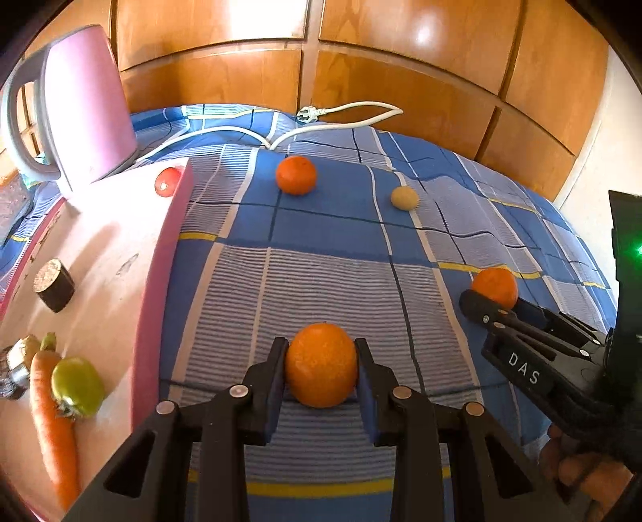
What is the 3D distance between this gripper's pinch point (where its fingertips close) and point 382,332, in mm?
42

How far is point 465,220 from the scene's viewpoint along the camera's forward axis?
0.242m

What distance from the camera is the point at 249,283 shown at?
0.155 m

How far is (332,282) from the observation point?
166 millimetres

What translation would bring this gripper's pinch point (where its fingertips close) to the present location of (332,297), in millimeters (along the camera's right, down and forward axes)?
(9, -24, 27)

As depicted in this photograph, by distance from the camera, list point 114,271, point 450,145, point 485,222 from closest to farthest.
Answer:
point 114,271 < point 485,222 < point 450,145

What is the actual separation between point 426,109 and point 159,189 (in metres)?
0.455

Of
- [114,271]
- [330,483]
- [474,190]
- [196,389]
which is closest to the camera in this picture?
[330,483]

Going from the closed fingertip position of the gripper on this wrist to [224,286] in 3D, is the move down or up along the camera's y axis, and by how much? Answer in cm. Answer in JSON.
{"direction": "up", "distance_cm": 3.0}

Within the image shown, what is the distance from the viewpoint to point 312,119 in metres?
0.356

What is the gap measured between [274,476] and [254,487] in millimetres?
12

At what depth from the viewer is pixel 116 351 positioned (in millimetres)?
106

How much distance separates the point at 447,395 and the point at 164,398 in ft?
0.519

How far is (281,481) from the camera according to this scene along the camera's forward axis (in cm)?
8.5

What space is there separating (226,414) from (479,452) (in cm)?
7.6

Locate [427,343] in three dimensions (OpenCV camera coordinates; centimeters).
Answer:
(7.0, 4.1, 14.3)

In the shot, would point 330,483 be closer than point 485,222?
Yes

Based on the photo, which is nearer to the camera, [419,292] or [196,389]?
[196,389]

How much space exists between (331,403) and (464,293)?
0.131 m

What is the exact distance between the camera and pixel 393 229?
215 millimetres

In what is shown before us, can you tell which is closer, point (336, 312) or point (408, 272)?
point (336, 312)

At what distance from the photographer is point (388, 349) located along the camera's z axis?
0.138 m

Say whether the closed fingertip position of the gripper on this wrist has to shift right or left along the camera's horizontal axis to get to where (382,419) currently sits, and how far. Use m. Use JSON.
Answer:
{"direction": "right", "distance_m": 0.021}

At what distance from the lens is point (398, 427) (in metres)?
0.065

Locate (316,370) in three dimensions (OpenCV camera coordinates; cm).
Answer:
(-0.1, 3.8, 9.8)

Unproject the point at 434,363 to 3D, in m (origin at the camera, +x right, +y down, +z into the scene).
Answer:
(0.072, 0.052, 0.134)

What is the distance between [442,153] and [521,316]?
33.4 cm
